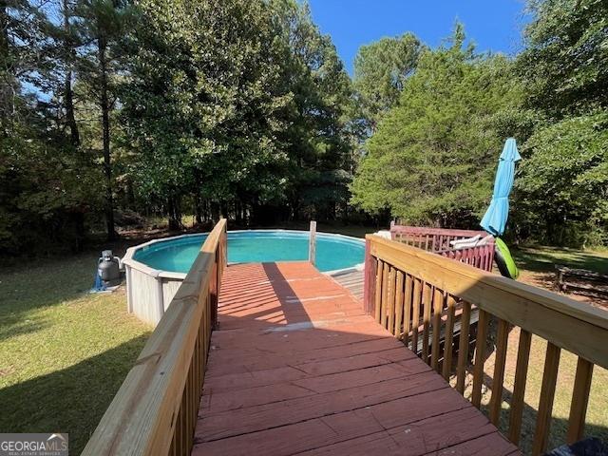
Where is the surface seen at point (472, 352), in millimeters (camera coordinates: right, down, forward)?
(2765, 2049, 5328)

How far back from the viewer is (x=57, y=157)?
31.2 feet

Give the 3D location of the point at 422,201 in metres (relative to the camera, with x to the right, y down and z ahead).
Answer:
(3.61, -0.80, 9.91)

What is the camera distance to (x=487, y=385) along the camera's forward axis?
423cm

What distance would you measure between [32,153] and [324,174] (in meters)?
12.0

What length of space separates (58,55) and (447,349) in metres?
12.7

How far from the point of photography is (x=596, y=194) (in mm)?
6125

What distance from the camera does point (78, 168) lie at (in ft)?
32.8

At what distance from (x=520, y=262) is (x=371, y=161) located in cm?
576

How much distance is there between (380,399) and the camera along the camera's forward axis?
1941 millimetres

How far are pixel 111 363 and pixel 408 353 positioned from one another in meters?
3.73

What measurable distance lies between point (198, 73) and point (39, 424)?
10.9 m

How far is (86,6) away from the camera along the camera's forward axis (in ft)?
31.0

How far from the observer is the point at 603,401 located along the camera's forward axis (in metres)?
3.74

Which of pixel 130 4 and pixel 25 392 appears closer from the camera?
pixel 25 392

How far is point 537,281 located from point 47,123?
1501 centimetres

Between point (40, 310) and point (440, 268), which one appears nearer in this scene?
point (440, 268)

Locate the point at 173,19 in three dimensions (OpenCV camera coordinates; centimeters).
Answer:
(-439, -700, 1091)

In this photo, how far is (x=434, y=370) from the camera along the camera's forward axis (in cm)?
222

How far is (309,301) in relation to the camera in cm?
380

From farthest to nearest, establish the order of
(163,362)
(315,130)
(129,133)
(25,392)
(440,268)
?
1. (315,130)
2. (129,133)
3. (25,392)
4. (440,268)
5. (163,362)

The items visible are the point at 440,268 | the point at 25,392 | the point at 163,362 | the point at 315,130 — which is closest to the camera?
the point at 163,362

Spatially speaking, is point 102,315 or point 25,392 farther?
point 102,315
